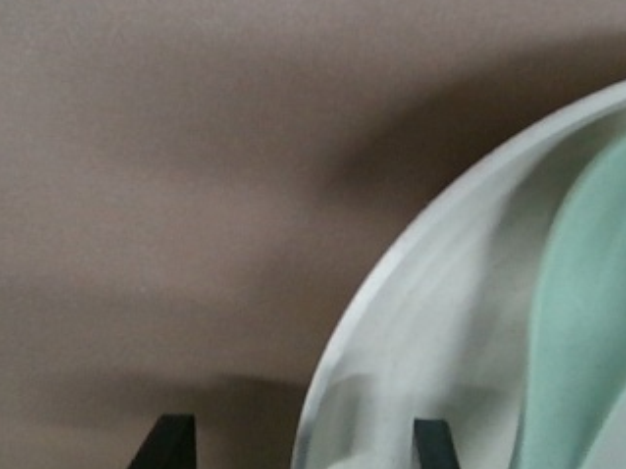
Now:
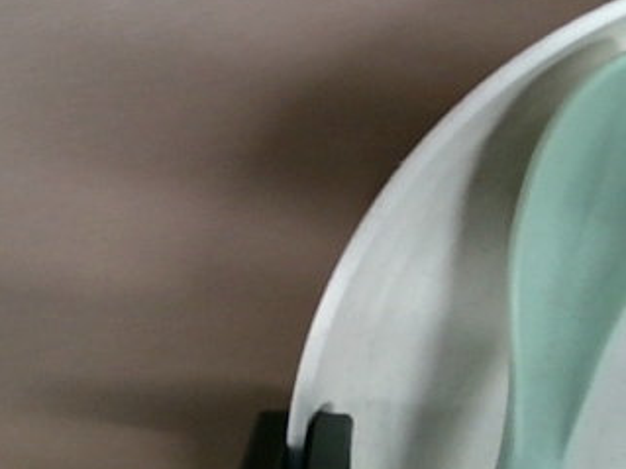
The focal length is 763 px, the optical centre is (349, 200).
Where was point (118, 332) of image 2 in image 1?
[291, 327]
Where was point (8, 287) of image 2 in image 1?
[188, 285]
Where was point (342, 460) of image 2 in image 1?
on the gripper
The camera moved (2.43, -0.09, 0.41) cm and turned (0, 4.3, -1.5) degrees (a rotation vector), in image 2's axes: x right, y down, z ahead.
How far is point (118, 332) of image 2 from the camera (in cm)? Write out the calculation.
Match in image 1: (291, 327)
Lens distortion: small
Without the rotation = (291, 327) rotated by (0, -4.3, 1.5) degrees = (230, 326)
Parallax in x = 230 − 118 = 112 px
Pixels from centre = 230 − 349 = -119 px
Depth = (focal length × move right − pixels from centre × move ahead) ÷ parallax = (763 × 2.43 − (-119) × 0.41) ÷ 112 = (1854.09 − (-48.79)) ÷ 112 = 1902.88 ÷ 112 = 17.0 cm
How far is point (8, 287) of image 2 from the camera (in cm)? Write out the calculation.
Match in image 1: (188, 285)
Lens distortion: small
Without the rotation = (188, 285) rotated by (0, -4.3, 1.5) degrees = (125, 282)
Parallax in x = 125 − 8 = 117 px
Pixels from centre = 125 − 349 = -224 px
Depth = (focal length × move right − pixels from centre × move ahead) ÷ parallax = (763 × 2.43 − (-224) × 0.41) ÷ 117 = (1854.09 − (-91.84)) ÷ 117 = 1945.93 ÷ 117 = 16.6 cm
